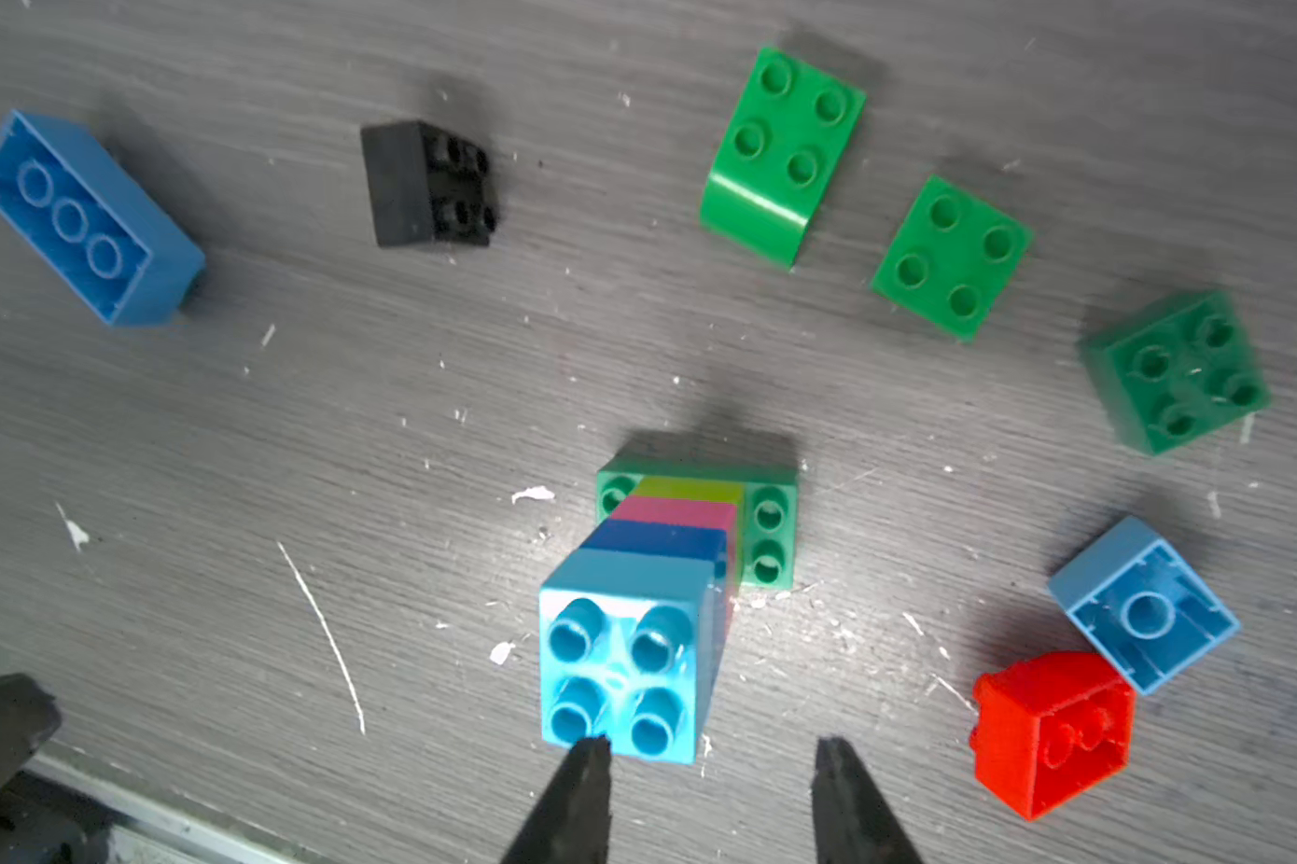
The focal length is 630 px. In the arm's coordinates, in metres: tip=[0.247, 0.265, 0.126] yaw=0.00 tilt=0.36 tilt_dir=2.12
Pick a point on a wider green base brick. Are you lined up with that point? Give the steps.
Wider green base brick: pixel (773, 527)
Where the gripper would land: (790, 536)
Offset right in the picture ≈ -0.005 m
Offset up in the picture ≈ 0.003 m
Picture right, in the arm's axes = (cos(yaw), sin(yaw)) = (cos(0.00), sin(0.00)) = (1.000, 0.000)
Picture up, in the arm's axes = (-sin(yaw), cos(yaw)) = (0.000, 1.000)
Move = offset right * picture right + offset up * picture up = -0.005 * (1.000, 0.000) + 0.003 * (0.000, 1.000) = (-0.005, 0.003) m
Goal = tip + move = (0.247, 0.265) + (-0.005, 0.003) = (0.242, 0.268) m
Length of the move = sqrt((-0.005)^2 + 0.003^2) = 0.006 m
Lined up (within 0.02 m)? 0.006 < 0.02, so yes
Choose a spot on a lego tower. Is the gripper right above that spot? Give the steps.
Lego tower: pixel (627, 658)
Where the gripper would land: (790, 536)
Offset right in the picture ≈ -0.023 m
Offset up in the picture ≈ 0.003 m
Picture right, in the arm's axes = (cos(yaw), sin(yaw)) = (cos(0.00), sin(0.00)) = (1.000, 0.000)
Picture up, in the arm's axes = (-sin(yaw), cos(yaw)) = (0.000, 1.000)
Move = offset right * picture right + offset up * picture up = -0.023 * (1.000, 0.000) + 0.003 * (0.000, 1.000) = (-0.023, 0.003) m
Goal = tip + move = (0.247, 0.265) + (-0.023, 0.003) = (0.224, 0.268) m
Length of the move = sqrt((-0.023)^2 + 0.003^2) = 0.023 m
Lined up (within 0.02 m)? 0.023 >= 0.02, so no
